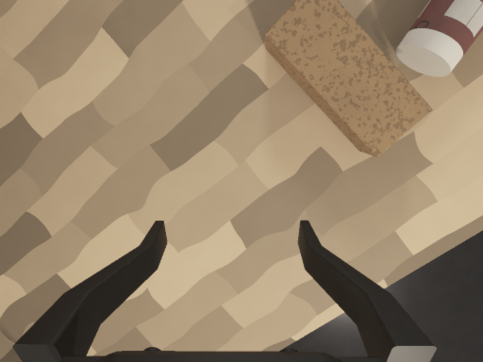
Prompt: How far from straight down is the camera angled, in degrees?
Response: 14

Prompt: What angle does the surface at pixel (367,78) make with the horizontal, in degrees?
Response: 0

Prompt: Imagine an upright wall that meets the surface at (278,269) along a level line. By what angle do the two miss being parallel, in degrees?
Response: 90

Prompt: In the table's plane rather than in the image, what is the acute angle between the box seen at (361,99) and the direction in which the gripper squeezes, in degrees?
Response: 46

